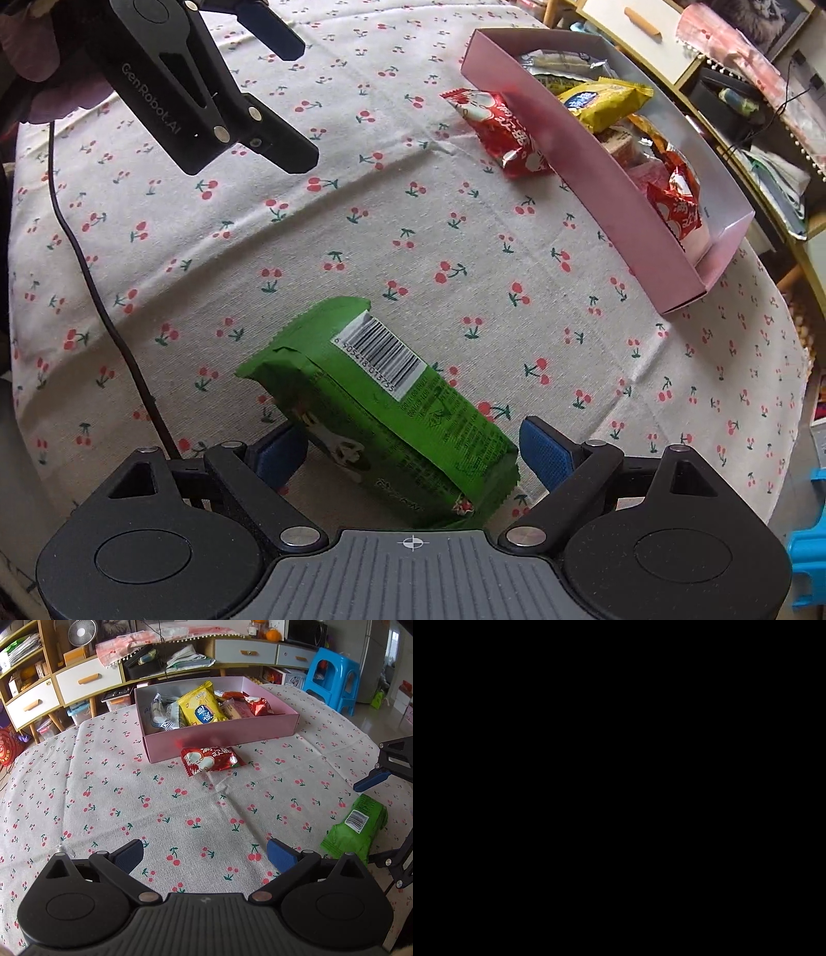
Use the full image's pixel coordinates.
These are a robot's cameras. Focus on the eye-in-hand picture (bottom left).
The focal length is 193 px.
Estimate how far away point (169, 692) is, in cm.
35.5
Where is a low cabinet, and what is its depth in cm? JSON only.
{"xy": [88, 679], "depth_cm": 73.6}
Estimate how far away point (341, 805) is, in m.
0.209
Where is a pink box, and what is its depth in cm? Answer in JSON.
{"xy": [221, 741], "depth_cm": 26.1}
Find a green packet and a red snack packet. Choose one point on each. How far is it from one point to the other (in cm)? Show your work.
Green packet: pixel (355, 826), depth ≈ 14.3 cm
Red snack packet: pixel (212, 759), depth ≈ 22.6 cm
Difference in the image plane ≈ 15.8 cm
Depth difference = 22.6 - 14.3 = 8.3 cm
Straight-line distance = √(difference in the image plane² + depth difference²) = √(15.8² + 8.3²) = 17.8 cm
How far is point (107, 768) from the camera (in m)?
0.247
